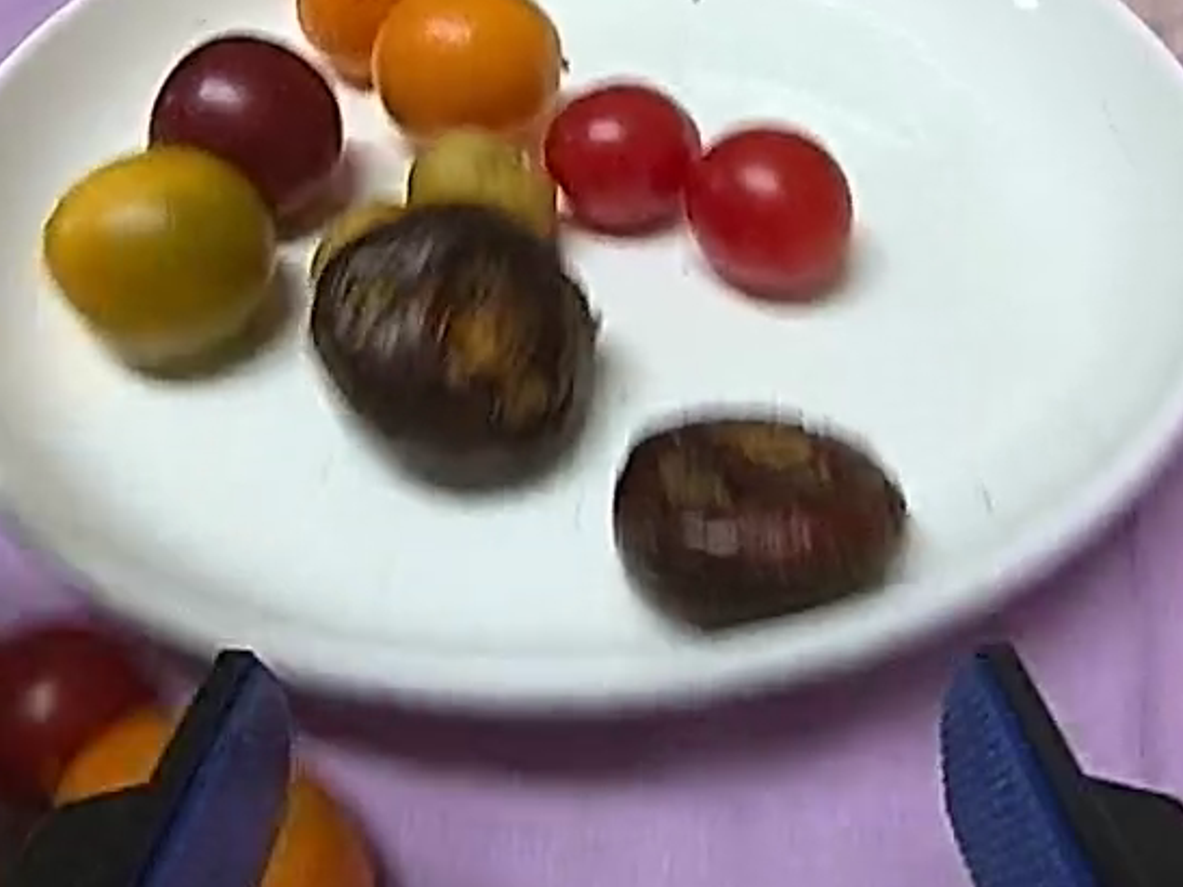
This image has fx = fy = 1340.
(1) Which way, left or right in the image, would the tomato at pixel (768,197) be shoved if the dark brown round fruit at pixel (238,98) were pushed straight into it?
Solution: right
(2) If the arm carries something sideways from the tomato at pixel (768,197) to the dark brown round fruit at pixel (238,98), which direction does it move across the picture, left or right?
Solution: left
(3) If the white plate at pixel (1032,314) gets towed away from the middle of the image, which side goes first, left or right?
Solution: right
